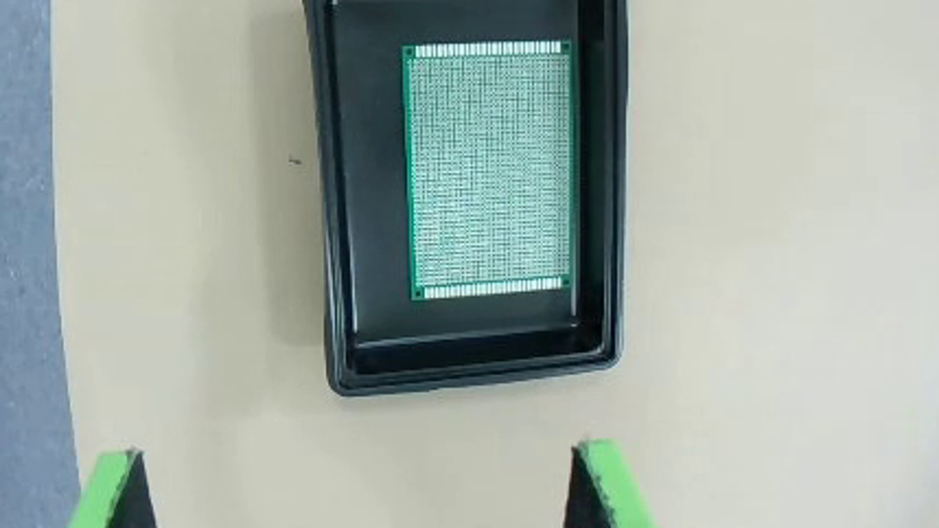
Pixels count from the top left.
The flat BCB is approximately 7.9 cm in width.
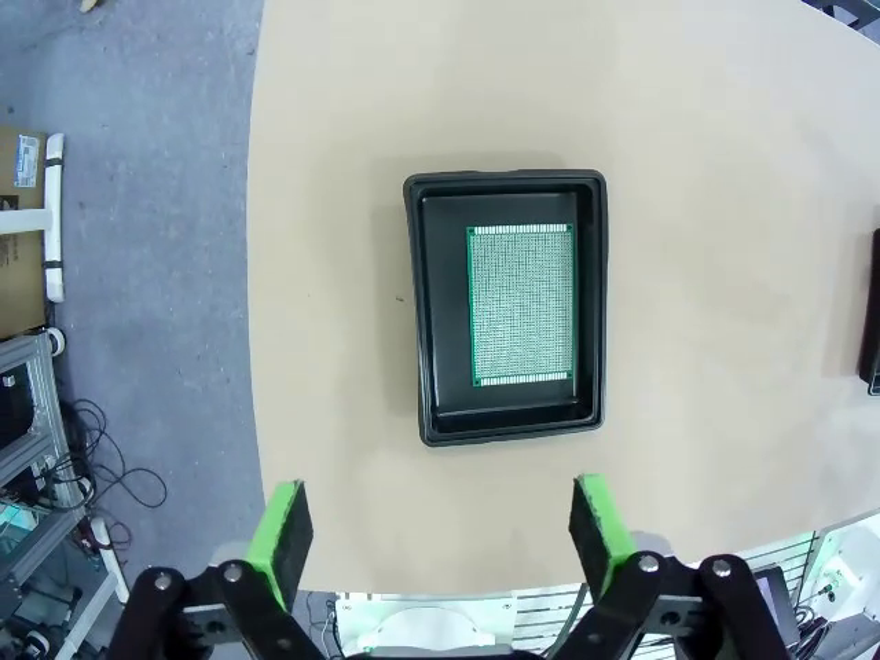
The BCB is approximately 7.9 cm in width.
